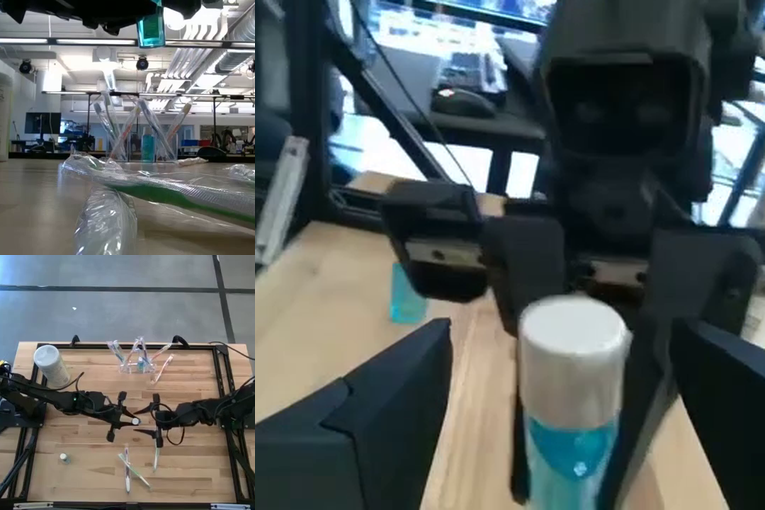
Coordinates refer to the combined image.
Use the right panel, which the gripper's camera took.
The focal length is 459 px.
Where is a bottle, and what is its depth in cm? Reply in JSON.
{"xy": [570, 424], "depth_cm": 9.5}
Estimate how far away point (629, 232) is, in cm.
16.1
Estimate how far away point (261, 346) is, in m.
0.395
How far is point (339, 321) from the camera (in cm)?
43.8
